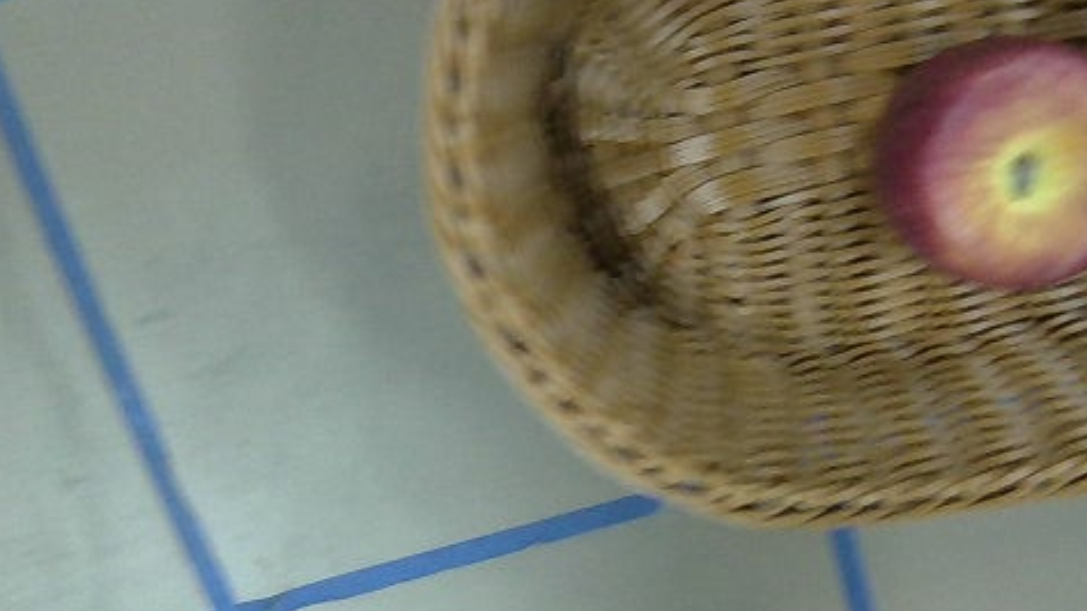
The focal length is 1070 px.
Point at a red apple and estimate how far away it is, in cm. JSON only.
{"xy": [1012, 171], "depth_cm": 29.6}
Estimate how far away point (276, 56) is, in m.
0.355
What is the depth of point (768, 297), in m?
0.370
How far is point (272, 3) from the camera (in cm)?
35.1
